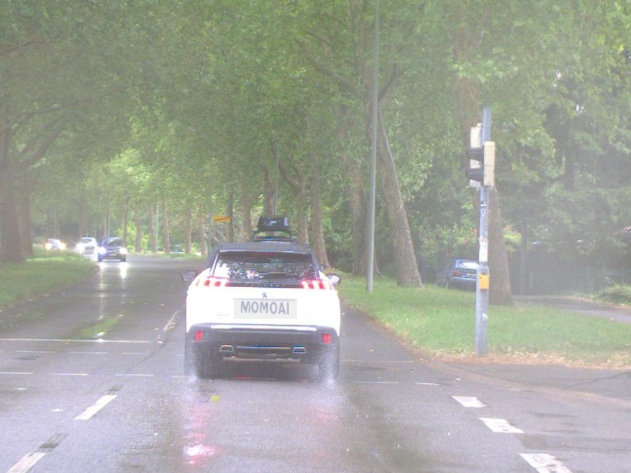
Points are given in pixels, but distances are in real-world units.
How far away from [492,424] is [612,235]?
51793 millimetres

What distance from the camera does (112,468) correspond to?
14.0 m

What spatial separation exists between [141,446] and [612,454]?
147 inches

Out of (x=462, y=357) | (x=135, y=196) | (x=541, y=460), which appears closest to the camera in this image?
(x=541, y=460)

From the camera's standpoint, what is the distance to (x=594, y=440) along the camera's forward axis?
1777cm

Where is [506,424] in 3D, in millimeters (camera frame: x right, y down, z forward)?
(1686, 1652, 18761)

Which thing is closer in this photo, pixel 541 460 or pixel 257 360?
pixel 541 460

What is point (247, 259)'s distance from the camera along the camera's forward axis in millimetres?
23313

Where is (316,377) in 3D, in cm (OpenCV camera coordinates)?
(1, 154, 2330)

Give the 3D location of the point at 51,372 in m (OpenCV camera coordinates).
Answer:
(-2.99, 1.53, 24.13)

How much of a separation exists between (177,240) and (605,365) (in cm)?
685

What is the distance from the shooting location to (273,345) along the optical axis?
911 inches

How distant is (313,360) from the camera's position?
2336 centimetres

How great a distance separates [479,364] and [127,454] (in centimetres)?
1304

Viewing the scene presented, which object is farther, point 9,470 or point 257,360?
point 257,360

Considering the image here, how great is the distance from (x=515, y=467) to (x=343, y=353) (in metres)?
8.03

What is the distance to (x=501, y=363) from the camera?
28147 millimetres

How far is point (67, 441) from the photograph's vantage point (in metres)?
16.0

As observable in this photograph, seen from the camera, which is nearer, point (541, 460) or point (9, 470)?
point (9, 470)

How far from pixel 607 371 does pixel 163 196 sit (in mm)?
6632

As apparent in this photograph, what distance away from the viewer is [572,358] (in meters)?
28.0

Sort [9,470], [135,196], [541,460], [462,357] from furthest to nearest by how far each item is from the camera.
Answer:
[462,357]
[135,196]
[541,460]
[9,470]

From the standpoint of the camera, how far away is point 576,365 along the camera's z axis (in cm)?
2766
